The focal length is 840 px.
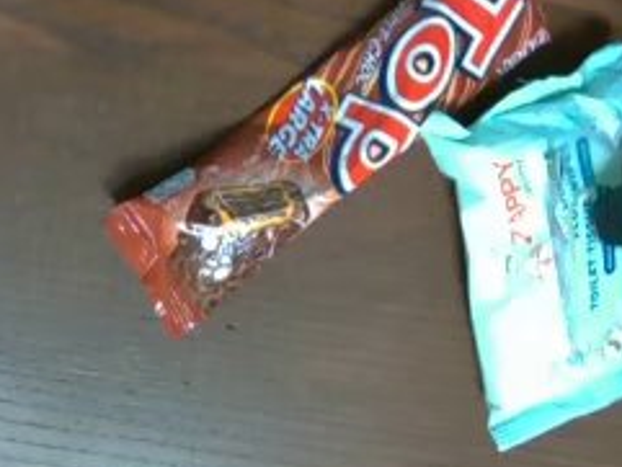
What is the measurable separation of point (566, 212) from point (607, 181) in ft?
0.058

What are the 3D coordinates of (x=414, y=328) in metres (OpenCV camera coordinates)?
(0.038, 0.037, 0.328)

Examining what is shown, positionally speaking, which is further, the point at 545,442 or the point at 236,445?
the point at 545,442

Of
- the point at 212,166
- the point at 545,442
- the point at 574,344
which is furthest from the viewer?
the point at 545,442

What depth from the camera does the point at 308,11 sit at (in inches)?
12.05

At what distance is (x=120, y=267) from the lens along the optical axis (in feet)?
0.979

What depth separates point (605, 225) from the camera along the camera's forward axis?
0.971ft

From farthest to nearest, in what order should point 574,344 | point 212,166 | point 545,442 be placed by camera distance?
point 545,442 → point 574,344 → point 212,166

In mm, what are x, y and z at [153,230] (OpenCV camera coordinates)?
(-54, -1, 279)

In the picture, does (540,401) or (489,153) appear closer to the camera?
(489,153)

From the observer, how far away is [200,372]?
310mm

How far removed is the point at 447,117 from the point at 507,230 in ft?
0.143

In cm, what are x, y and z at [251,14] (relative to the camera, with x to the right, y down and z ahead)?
(-2.2, -7.8, 30.1)

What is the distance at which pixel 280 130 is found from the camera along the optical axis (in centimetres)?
29.6

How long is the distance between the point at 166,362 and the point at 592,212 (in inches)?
6.19

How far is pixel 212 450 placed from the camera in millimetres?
314

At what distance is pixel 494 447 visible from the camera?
34.1 centimetres

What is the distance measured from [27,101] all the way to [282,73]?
91 mm

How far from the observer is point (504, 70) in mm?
326

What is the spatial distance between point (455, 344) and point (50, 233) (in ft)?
0.523

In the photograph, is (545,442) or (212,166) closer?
(212,166)

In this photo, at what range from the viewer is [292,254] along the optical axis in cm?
31.4

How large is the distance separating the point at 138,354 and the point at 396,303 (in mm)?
99
